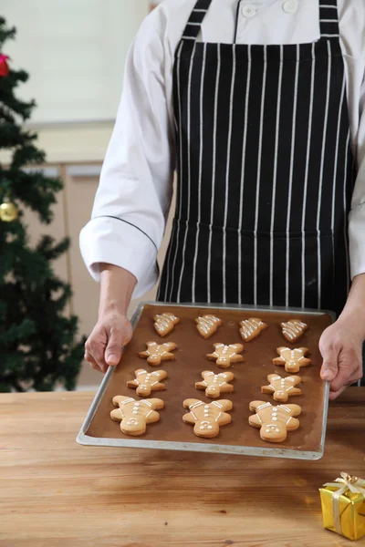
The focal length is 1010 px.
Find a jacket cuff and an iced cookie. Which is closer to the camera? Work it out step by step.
Jacket cuff: at (119, 251), depth ≈ 181.8 cm
Iced cookie: at (135, 414), depth ≈ 150.9 cm
Depths: 150.9 < 181.8
Closer: iced cookie
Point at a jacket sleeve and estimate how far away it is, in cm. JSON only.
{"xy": [135, 169], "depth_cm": 189.6}
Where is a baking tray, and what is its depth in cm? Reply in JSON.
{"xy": [192, 375], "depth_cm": 165.4}
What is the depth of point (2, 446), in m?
1.598
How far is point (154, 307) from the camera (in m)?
1.855
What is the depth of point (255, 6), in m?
1.899
